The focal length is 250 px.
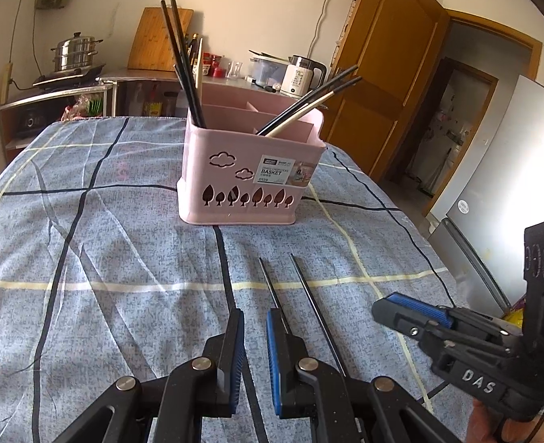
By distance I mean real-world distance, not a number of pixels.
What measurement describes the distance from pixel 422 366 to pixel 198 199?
303 mm

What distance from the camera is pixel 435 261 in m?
0.362

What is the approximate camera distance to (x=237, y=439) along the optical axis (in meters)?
0.113

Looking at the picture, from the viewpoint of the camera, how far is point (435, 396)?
0.167 meters

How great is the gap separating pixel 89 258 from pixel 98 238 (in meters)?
0.027

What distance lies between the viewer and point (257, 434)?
4.73 inches

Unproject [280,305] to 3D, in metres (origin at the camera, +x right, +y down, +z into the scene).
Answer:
(0.008, 0.075, 0.213)

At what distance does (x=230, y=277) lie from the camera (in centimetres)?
22.1

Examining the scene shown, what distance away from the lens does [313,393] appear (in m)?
0.063

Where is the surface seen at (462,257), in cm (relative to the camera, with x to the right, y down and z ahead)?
(76.0, 11.4, 76.0)

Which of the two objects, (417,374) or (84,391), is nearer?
(84,391)

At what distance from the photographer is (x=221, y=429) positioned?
11.6 centimetres

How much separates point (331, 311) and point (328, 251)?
0.283 feet

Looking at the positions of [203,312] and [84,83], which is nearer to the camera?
[203,312]

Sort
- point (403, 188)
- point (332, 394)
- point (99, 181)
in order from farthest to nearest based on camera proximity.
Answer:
point (403, 188)
point (99, 181)
point (332, 394)

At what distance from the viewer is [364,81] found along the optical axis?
1.308m

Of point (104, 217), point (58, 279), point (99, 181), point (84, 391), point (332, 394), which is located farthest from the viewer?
point (99, 181)

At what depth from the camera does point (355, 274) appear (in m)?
0.274

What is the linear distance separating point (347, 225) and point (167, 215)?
246 millimetres

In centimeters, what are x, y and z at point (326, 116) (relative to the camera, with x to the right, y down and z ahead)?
(34.1, -65.7, 142.8)

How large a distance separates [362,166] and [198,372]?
1914 millimetres

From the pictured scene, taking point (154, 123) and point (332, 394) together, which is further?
point (154, 123)

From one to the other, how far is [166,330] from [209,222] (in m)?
0.137
